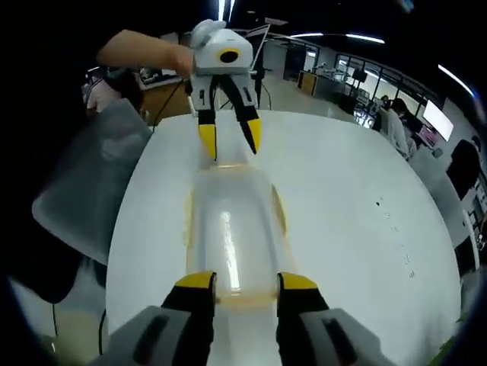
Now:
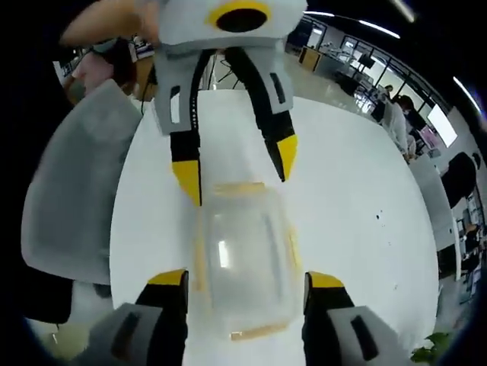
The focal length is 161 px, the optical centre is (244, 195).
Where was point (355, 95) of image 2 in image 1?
[355, 113]
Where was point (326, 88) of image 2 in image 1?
[327, 110]
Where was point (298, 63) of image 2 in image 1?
[297, 88]
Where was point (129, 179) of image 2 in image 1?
[140, 177]
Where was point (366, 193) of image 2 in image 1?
[362, 183]
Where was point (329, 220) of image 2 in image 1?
[323, 204]
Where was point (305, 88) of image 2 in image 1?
[305, 111]
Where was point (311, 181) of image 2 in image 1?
[303, 173]
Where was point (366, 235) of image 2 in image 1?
[367, 219]
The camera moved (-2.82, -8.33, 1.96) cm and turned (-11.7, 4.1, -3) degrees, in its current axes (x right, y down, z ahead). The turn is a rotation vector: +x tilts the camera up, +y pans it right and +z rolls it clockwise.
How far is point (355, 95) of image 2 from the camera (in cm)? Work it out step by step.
Same point in image 1: (355, 113)
Lens distortion: too large to triangulate
Depth ≈ 288.8 cm
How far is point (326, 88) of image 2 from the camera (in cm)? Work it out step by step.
Same point in image 1: (327, 110)
Lens distortion: too large to triangulate
Depth ≈ 259.3 cm
